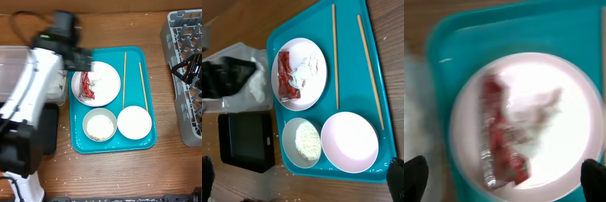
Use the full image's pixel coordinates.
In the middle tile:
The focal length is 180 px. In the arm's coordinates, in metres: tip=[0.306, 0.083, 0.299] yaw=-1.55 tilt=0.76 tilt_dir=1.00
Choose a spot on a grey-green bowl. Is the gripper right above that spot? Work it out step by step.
Grey-green bowl: pixel (289, 134)
Spot straight below the gripper: (402, 115)
Error right in the picture ≈ -0.264 m
Error up in the picture ≈ -0.072 m
Picture right, in the arm's axes = (cos(yaw), sin(yaw)) = (cos(-1.55), sin(-1.55)) = (0.021, -1.000)
Picture up, in the arm's axes = (-sin(yaw), cos(yaw)) = (1.000, 0.021)
Move = error right × picture right + error up × picture up = -0.264 × (0.021, -1.000) + (-0.072) × (1.000, 0.021) = (-0.078, 0.262) m
New position = tip + move = (0.306, 0.083) + (-0.078, 0.262) = (0.228, 0.345) m
Distance to move = √((-0.078)² + 0.262²) = 0.273 m
Lined up (within 0.02 m)? 0.273 ≥ 0.02, so no
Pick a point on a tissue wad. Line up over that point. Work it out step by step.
Tissue wad: pixel (304, 73)
Spot straight below the gripper: (402, 115)
Error right in the picture ≈ -0.228 m
Error up in the picture ≈ 0.092 m
Picture right, in the arm's axes = (cos(yaw), sin(yaw)) = (cos(-1.55), sin(-1.55)) = (0.021, -1.000)
Picture up, in the arm's axes = (-sin(yaw), cos(yaw)) = (1.000, 0.021)
Move = error right × picture right + error up × picture up = -0.228 × (0.021, -1.000) + 0.092 × (1.000, 0.021) = (0.087, 0.230) m
New position = tip + move = (0.306, 0.083) + (0.087, 0.230) = (0.393, 0.313) m
Distance to move = √(0.087² + 0.230²) = 0.246 m
Already lined up (within 0.02 m)? 0.246 ≥ 0.02, so no
